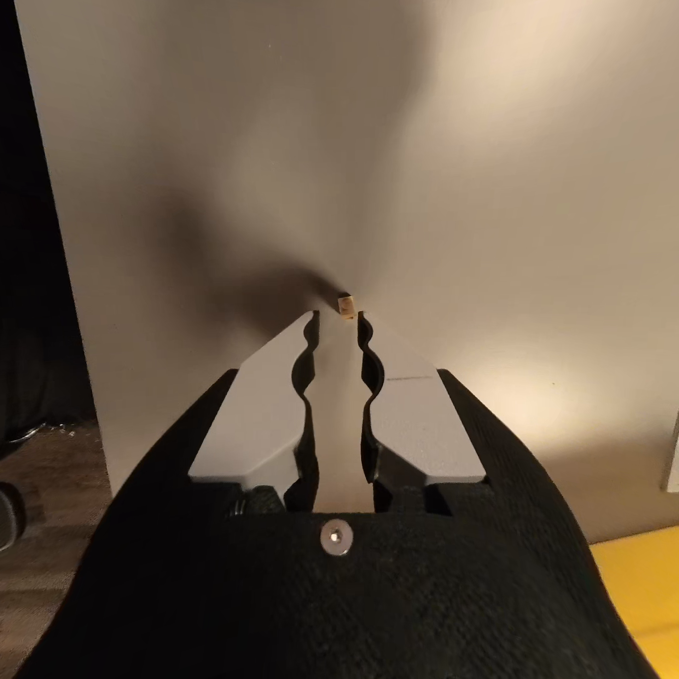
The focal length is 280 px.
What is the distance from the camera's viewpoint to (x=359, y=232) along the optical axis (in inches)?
6.04

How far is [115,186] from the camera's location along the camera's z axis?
0.147 metres

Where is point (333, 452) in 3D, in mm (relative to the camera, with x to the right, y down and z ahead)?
(-4, 71, 179)

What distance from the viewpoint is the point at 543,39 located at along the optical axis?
136 mm

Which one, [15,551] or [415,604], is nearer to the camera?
[415,604]

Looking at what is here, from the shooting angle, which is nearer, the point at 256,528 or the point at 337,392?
the point at 256,528

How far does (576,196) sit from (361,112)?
12.1 centimetres

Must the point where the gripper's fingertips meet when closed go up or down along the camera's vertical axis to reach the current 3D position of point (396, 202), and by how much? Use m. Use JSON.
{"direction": "up", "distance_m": 0.059}

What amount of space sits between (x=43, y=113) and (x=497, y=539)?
245 millimetres

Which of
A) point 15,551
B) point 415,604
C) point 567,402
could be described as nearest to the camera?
point 415,604

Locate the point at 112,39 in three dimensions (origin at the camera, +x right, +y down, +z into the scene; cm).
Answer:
(-10.7, -14.2, 13.4)

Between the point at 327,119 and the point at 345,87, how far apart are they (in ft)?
0.053

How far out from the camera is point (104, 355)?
0.165m

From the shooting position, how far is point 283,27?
134 millimetres

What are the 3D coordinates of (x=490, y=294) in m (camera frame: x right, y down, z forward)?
(0.085, -0.026, 0.161)

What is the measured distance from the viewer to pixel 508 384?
0.171 m

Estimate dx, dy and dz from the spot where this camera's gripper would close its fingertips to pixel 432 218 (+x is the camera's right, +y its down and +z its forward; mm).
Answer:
(50, -51, -1)

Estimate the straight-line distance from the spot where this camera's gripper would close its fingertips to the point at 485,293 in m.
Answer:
0.084

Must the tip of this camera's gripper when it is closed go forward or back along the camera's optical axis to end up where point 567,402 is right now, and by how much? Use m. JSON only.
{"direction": "forward", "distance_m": 0.020}

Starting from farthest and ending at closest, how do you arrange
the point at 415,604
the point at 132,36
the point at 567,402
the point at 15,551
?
the point at 15,551, the point at 567,402, the point at 132,36, the point at 415,604

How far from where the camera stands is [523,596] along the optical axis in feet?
0.142

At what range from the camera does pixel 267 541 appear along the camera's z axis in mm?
50

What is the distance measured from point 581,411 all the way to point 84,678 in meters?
0.228

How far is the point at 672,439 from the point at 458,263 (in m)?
0.179

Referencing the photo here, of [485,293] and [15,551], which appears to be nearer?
[485,293]

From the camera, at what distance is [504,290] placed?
0.160m

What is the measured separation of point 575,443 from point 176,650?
0.222 meters
